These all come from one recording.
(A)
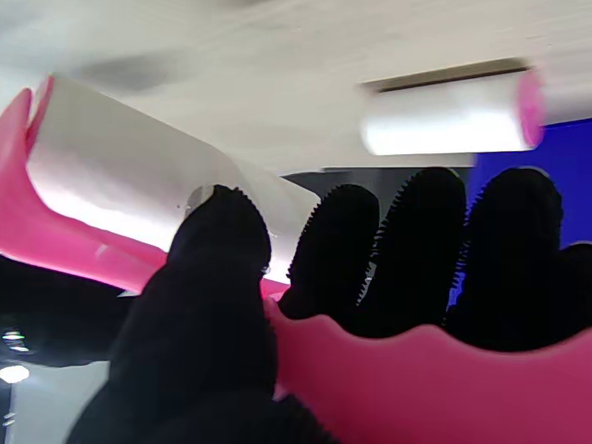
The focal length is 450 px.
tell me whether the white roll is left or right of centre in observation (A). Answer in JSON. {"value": "right"}
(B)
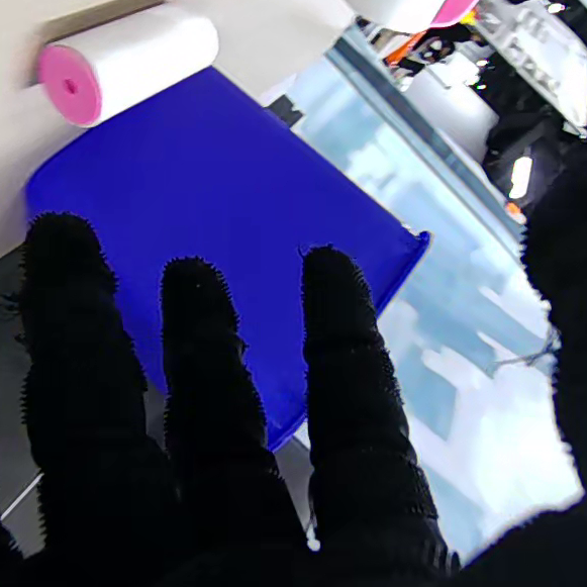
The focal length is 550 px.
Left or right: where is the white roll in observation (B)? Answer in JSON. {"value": "left"}
